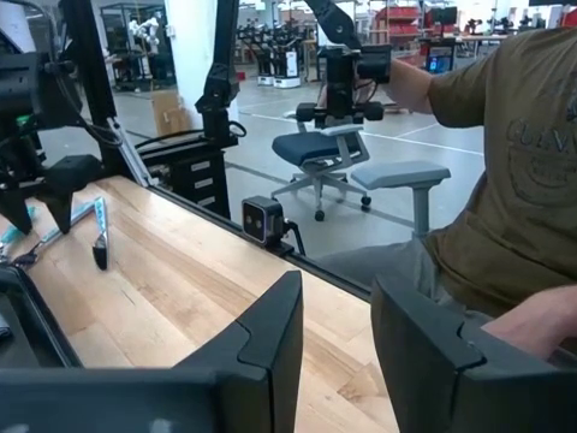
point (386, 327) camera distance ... 9.0 centimetres
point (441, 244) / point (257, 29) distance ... 414.6 centimetres
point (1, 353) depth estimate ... 31.9 centimetres
